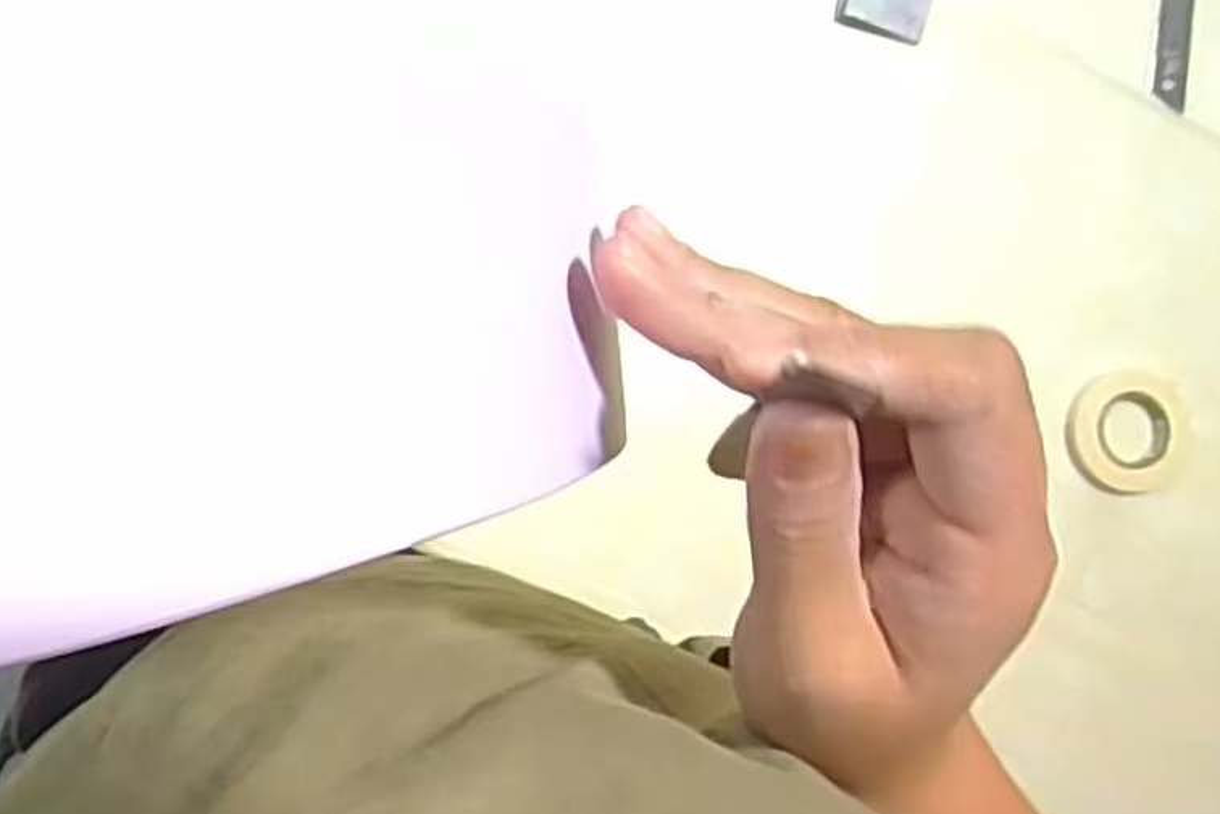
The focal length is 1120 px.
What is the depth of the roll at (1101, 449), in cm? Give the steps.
Endpoints: (1125, 370), (1125, 495)
Physical size ≈ 5.8 cm
Size in pixels = 495 - 370 = 125 px
Distance from the camera = focal length · physical size / size in pixels = 1120 · 5.8 / 125 = 52.0 cm
